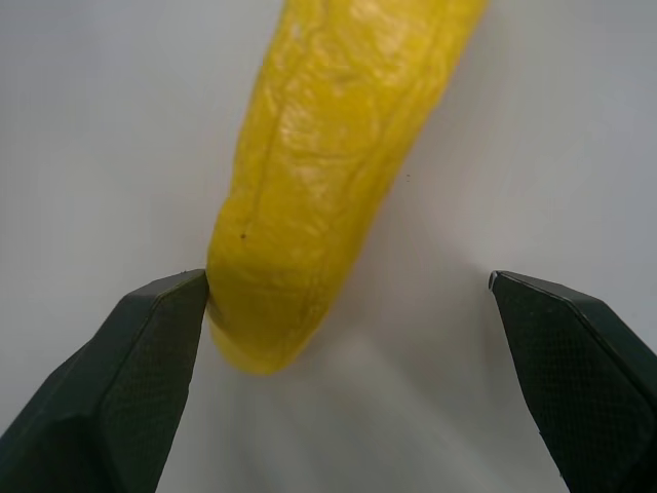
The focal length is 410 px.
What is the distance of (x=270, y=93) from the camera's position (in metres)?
0.071

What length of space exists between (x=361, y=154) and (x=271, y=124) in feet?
0.055

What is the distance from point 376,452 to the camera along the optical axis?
0.118m

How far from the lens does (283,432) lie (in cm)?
12.6

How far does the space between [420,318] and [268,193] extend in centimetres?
6.5

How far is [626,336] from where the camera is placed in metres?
0.064

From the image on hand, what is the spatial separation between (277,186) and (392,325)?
64 mm

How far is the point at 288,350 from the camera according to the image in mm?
94

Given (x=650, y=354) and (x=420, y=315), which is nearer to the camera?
(x=650, y=354)

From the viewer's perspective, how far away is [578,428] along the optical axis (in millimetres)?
68

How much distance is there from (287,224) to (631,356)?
0.193ft

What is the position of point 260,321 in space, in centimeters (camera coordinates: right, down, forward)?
(-1.4, 1.6, 8.8)

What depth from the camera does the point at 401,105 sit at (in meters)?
0.068

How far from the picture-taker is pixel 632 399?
5.8cm

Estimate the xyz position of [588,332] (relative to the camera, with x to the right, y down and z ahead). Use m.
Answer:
(0.044, 0.014, 0.066)

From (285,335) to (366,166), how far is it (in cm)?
4.1

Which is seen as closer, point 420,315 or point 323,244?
point 323,244

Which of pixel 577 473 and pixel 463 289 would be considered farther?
pixel 463 289

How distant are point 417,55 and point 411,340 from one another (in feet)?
0.258

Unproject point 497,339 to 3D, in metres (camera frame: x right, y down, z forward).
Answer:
(0.047, 0.025, 0.109)

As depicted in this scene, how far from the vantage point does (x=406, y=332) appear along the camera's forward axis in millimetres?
118
